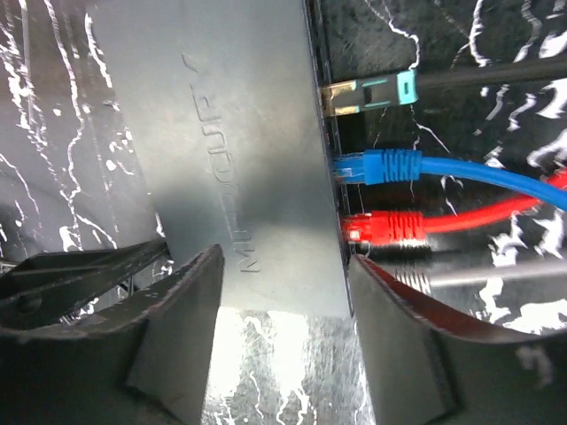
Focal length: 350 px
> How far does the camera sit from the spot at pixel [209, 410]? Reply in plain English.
Measured from the camera, the spot at pixel [209, 410] is 11.4 in away.
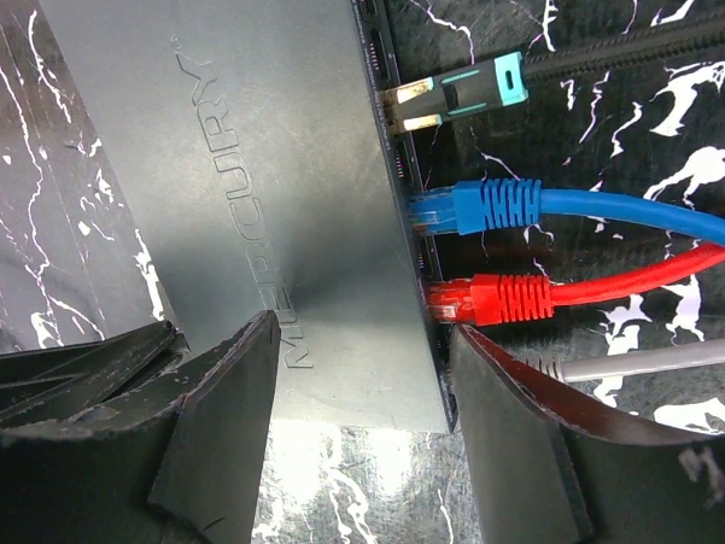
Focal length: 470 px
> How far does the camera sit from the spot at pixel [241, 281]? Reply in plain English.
Measured from the camera, the spot at pixel [241, 281] is 6.2 in away.
